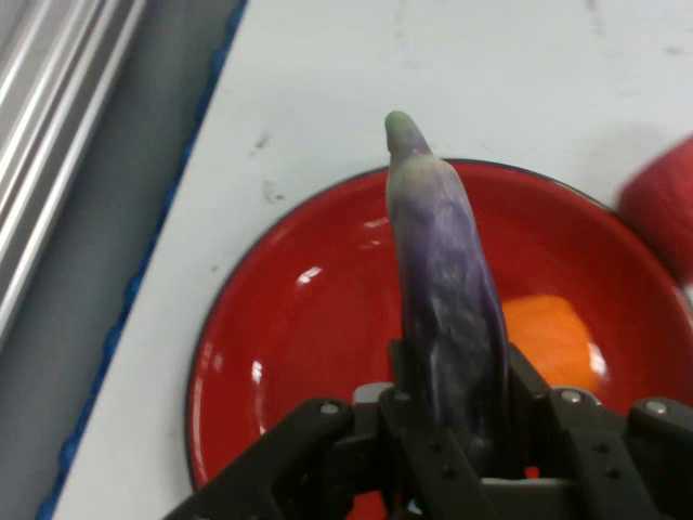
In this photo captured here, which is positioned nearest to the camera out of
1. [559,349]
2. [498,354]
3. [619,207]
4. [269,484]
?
[269,484]

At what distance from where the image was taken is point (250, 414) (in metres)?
0.329

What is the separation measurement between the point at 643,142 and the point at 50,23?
0.358 m

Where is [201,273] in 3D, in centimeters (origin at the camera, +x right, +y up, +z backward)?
(-8.4, -0.8, -37.7)

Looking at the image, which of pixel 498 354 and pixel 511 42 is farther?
pixel 511 42

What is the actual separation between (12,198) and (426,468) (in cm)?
34.2

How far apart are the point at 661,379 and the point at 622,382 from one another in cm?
1.7

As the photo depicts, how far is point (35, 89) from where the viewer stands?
1.276ft

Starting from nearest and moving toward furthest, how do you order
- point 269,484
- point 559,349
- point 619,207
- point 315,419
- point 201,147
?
point 269,484, point 315,419, point 559,349, point 619,207, point 201,147

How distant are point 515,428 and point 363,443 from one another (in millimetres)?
42

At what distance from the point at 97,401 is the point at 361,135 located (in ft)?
0.698

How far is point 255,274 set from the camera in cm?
34.4

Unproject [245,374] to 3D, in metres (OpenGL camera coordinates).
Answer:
(-0.052, -0.059, -0.334)

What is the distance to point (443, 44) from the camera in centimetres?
41.4

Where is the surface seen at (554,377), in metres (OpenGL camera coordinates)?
(0.086, -0.049, -0.274)

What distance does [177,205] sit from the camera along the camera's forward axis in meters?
0.396

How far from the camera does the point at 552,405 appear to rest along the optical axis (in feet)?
0.434

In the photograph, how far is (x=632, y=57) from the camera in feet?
1.302

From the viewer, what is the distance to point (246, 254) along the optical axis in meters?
0.349

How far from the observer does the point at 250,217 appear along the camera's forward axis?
0.386 metres

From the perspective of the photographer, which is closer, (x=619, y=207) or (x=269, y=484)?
(x=269, y=484)

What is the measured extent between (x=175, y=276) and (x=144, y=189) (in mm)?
137

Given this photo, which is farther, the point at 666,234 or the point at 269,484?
the point at 666,234
